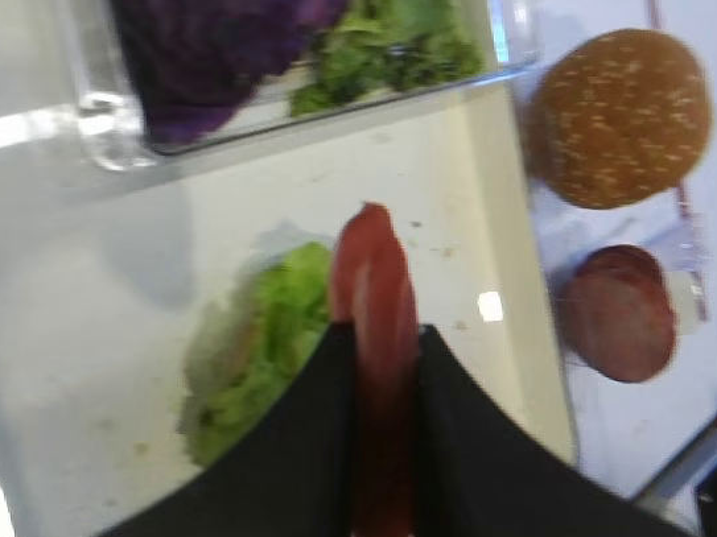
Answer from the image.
(1) Given the point at (9,383) and the point at (551,422), return the one closer to the camera.
Solution: point at (9,383)
(2) Estimate depth: the point at (495,231). In cm, please. A rough figure will do. Number only.
Solution: 34
(3) Not the pixel distance, the real one: how far is the point at (9,383) from the point at (281,445)? In cm, please. A rough figure will do. Number only.
Solution: 18
(4) How far is the point at (495,231) from the point at (641,226)? In cm, please. A rough figure will do. Number only.
Solution: 15
